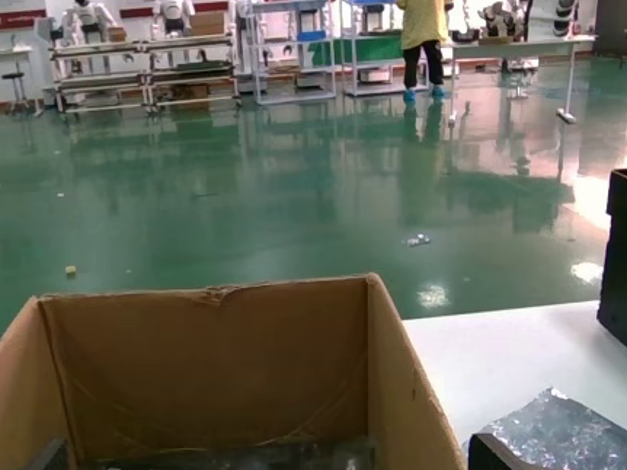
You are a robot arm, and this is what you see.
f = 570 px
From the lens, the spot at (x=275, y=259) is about 2671 millimeters away.
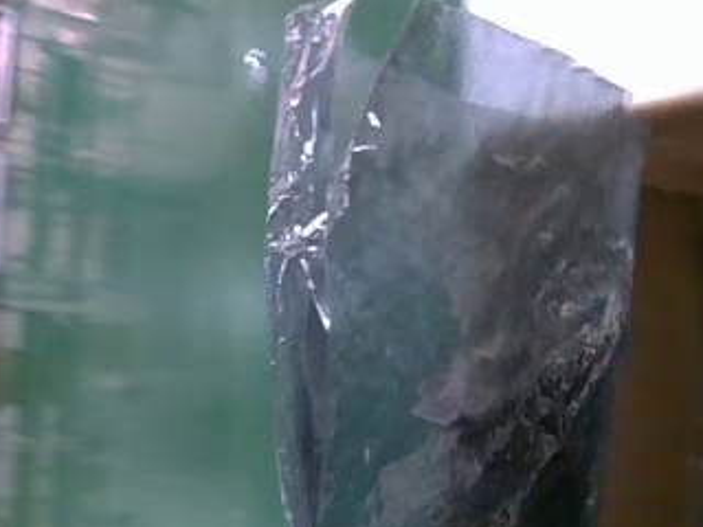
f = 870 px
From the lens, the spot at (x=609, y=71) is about 497 millimeters away.
